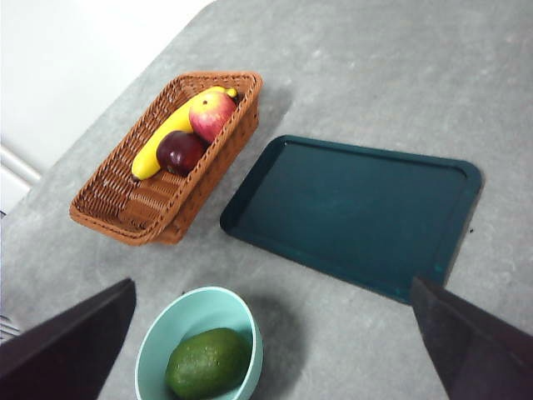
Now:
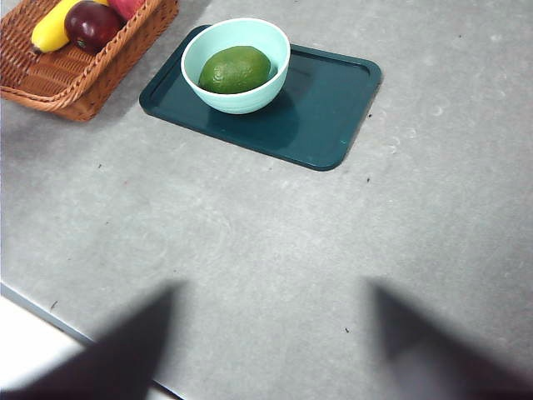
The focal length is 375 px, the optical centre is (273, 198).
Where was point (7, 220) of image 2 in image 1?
hidden
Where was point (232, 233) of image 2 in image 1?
[309, 386]
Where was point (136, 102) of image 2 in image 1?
[217, 223]
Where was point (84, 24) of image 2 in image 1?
[172, 154]
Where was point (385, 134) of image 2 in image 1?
[494, 256]
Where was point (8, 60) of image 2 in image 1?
[114, 189]
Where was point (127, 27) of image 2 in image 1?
[206, 155]
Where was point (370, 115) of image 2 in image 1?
[471, 230]
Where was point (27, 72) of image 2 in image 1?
[130, 196]
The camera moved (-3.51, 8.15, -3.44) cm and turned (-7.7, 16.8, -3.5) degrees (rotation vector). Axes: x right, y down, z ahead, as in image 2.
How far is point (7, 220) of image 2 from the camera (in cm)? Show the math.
Match in image 1: hidden, so can't triangulate
Depth ≈ 41.3 cm
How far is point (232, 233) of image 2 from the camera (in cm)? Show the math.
Match in image 1: (309, 386)
Lens distortion: small
Without the rotation = (309, 386) rotated by (7.7, -16.8, 3.5) degrees = (189, 328)
Disparity in y = 328 - 233 = 95 px
Pixels from centre = 328 - 198 = 130 px
Depth = (focal length · move down - pixels from centre · move ahead) / disparity = (375 · 8.15 - 130 · (-3.44)) / 95 = (3056.25 - (-447.2)) / 95 = 3503.45 / 95 = 36.9 cm
